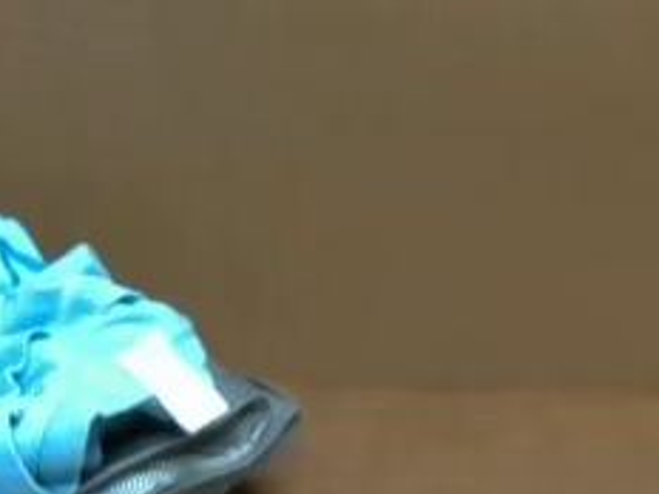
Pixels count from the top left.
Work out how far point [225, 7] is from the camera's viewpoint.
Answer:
0.542 meters
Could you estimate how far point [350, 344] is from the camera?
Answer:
0.621 meters
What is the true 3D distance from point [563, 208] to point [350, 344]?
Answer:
0.167 meters
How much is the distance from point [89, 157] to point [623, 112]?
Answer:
0.318 meters
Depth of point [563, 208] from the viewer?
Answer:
0.573 meters
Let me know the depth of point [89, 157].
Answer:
0.581 meters
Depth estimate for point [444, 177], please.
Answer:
0.571 meters
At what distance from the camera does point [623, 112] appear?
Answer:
0.548 meters
